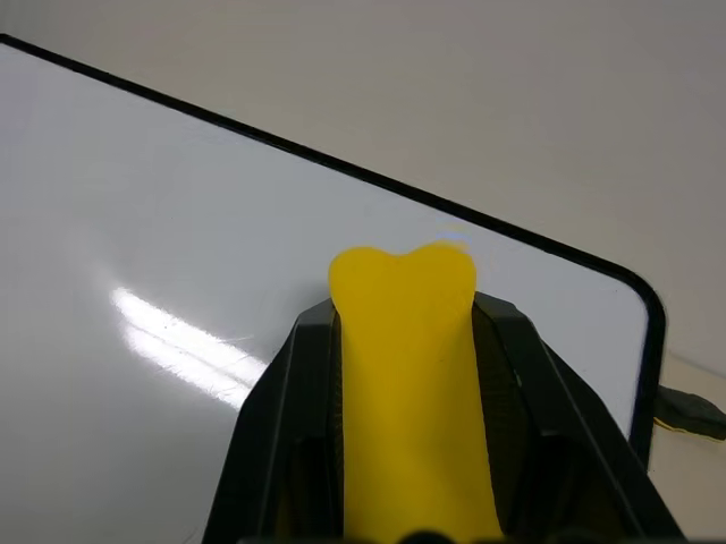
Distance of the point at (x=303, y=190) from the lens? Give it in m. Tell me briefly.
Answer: The range from the camera to the point at (x=303, y=190) is 0.137 metres.
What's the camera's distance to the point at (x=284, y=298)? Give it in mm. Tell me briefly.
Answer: The range from the camera to the point at (x=284, y=298) is 124 millimetres.
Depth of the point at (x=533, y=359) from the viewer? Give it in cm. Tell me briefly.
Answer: The estimated depth of the point at (x=533, y=359) from the camera is 7.1 centimetres.
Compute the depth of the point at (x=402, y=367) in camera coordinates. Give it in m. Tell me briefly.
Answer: The point at (x=402, y=367) is at a depth of 0.090 metres.
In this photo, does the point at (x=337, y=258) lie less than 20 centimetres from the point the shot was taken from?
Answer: Yes
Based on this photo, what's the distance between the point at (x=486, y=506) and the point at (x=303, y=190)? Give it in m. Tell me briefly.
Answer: Taking depth into account, the point at (x=486, y=506) and the point at (x=303, y=190) are 0.097 metres apart.
